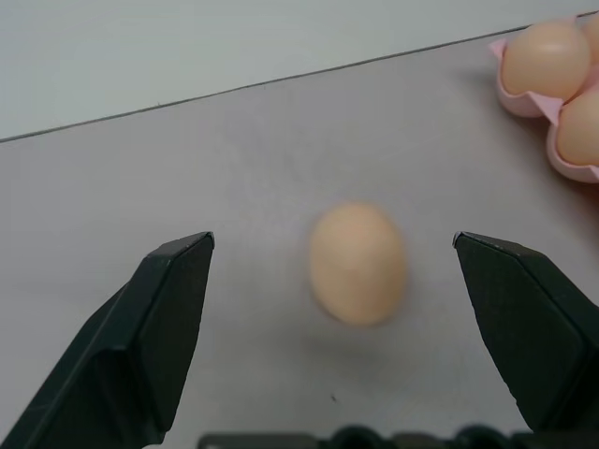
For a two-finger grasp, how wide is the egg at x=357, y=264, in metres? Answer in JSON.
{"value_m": 0.042}
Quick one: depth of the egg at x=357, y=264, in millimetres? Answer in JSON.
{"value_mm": 141}
